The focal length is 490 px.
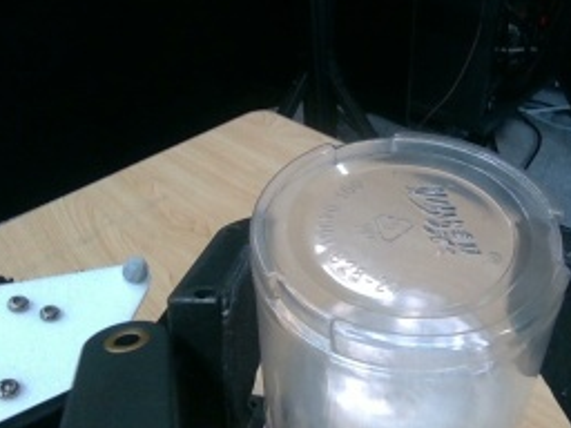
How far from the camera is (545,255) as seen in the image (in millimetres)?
77

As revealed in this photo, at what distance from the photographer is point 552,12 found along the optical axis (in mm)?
1692

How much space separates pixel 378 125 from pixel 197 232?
132.4 cm

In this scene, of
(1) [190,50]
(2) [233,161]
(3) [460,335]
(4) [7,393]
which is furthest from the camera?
(1) [190,50]

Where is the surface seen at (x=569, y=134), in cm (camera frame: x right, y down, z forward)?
(103.6, -29.1, 166.0)

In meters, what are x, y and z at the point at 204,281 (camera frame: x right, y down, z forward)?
(-0.013, 0.011, 0.079)

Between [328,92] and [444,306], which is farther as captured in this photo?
[328,92]

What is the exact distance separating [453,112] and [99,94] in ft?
3.403

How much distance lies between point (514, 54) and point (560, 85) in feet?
1.058

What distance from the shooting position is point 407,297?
0.242 ft

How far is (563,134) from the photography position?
65.52 inches

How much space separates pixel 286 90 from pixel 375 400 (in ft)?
4.944

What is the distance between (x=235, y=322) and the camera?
0.077 metres

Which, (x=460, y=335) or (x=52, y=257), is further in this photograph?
(x=52, y=257)

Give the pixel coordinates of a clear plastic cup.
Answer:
(398, 299)

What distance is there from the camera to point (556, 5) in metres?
1.675

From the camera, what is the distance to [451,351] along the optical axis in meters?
0.068

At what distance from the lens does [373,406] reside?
7.5cm
